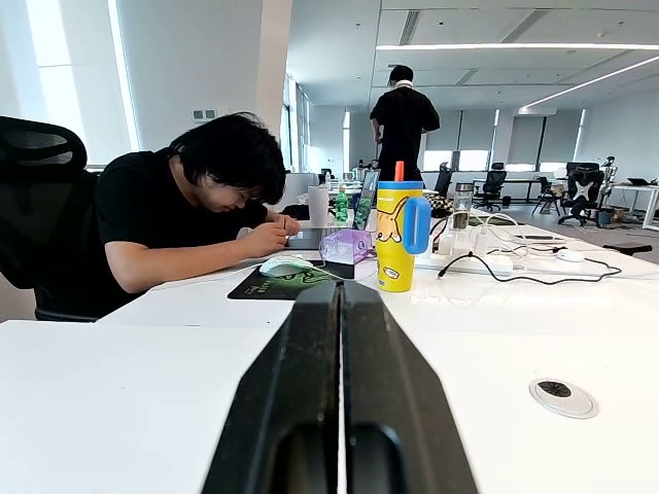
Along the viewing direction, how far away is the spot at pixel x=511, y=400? 12.3 in
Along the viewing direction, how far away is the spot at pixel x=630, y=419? 11.2 in
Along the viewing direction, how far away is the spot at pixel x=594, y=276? 27.0 in
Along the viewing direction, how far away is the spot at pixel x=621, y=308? 20.5 in
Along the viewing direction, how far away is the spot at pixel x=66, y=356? 15.3 in
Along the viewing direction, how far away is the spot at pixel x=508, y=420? 11.4 in
